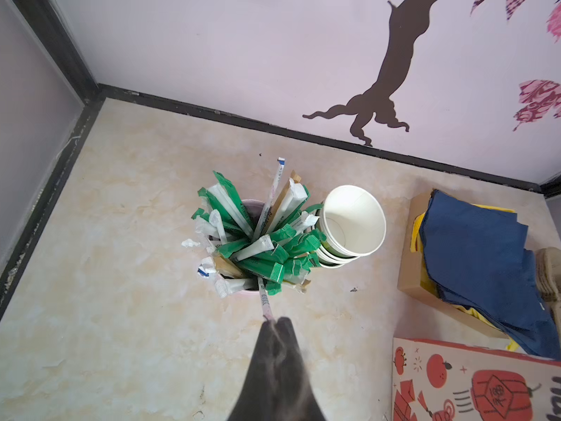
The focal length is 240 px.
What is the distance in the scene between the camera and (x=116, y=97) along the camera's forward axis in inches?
18.76

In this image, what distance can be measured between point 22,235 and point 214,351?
0.376m

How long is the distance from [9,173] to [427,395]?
691 millimetres

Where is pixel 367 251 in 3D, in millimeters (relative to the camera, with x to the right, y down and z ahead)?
(108, 47, 297)

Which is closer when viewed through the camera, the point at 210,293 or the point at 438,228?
the point at 210,293

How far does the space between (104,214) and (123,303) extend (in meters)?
0.142

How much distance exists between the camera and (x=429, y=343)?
0.360 metres

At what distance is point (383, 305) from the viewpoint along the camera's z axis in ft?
1.486

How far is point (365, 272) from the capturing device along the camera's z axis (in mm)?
466

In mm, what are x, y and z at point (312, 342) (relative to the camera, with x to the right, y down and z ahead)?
(53, 205, 404)

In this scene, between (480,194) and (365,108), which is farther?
(480,194)

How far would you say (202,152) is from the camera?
469 mm

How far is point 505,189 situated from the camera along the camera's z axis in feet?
2.071

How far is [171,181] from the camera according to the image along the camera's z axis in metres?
0.435

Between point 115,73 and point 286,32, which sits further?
point 115,73

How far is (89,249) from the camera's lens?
0.370 metres

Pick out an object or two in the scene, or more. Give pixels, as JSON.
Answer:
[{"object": "thin white wrapped straw", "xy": [265, 302]}]

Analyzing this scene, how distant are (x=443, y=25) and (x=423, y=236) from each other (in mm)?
337
